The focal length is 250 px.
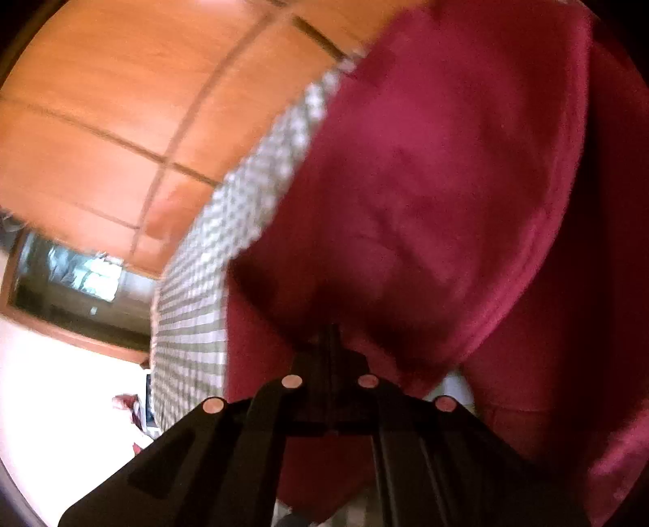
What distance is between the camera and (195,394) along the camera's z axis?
284mm

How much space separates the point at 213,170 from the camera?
1.503 feet

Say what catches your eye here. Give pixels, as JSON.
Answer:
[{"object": "garment", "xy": [426, 182]}]

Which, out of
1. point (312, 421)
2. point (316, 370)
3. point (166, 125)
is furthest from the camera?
point (166, 125)

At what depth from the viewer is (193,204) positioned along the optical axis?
21.93 inches

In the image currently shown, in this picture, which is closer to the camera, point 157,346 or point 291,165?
point 291,165

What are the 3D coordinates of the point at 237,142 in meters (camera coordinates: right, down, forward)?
(-0.160, -0.240, 0.397)

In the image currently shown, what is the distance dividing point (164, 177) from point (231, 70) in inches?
12.15

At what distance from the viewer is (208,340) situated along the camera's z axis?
28.8 centimetres

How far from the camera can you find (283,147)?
0.271 m

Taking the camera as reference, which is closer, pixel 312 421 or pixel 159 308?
pixel 312 421

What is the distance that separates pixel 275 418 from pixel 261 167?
1.019 ft

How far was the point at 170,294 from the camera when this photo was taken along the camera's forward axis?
0.503 m

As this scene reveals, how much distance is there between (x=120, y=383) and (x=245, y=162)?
79.26 inches

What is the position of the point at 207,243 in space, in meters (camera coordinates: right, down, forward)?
(-0.194, -0.050, 0.383)

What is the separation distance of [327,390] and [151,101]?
19.01 inches

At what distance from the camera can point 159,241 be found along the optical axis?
2.368ft

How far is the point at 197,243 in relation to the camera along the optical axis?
1.385 feet
